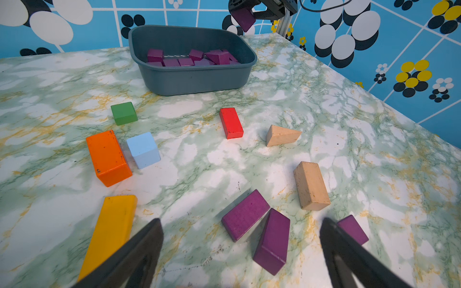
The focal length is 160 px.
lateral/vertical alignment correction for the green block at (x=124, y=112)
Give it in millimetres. 182 left / 2 up
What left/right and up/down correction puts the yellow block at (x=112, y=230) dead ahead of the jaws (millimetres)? 127 left / 67 down
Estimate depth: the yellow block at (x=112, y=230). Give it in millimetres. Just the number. 163
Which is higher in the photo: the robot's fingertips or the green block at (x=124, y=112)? the green block at (x=124, y=112)
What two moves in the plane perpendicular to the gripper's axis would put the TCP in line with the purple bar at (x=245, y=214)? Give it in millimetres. 9 right / 86 down
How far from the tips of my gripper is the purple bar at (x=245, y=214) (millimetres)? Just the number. 115
